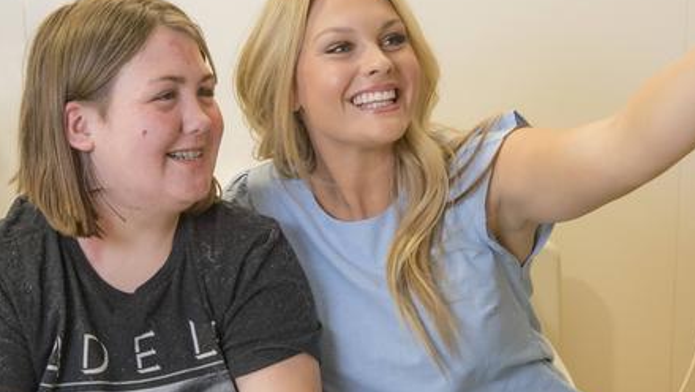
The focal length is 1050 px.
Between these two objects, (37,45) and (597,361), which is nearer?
(37,45)

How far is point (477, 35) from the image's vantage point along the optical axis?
2235 mm

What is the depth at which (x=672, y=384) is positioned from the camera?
2420 millimetres

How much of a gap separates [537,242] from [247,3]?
0.90 m

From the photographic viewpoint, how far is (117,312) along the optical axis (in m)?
1.42

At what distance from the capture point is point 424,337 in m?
1.50

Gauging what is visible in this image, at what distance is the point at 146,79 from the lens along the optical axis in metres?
1.38

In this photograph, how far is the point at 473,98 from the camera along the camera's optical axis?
2269 millimetres

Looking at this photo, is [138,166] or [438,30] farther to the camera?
[438,30]

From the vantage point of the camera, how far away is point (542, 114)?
7.47 ft

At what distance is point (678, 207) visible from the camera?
7.64 feet

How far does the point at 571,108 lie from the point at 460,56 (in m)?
0.27

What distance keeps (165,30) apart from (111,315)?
15.5 inches

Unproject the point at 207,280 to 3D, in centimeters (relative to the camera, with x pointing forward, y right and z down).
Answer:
(145, -19, 12)

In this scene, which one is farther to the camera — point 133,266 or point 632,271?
point 632,271

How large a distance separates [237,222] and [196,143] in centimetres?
16

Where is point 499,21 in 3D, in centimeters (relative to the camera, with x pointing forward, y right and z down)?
(223, 32, -37)

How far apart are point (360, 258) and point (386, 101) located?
0.78ft

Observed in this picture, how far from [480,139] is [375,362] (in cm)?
37

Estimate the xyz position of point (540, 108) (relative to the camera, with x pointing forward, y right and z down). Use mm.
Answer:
(2275, 417, -189)

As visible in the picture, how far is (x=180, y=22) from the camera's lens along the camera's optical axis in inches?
56.5
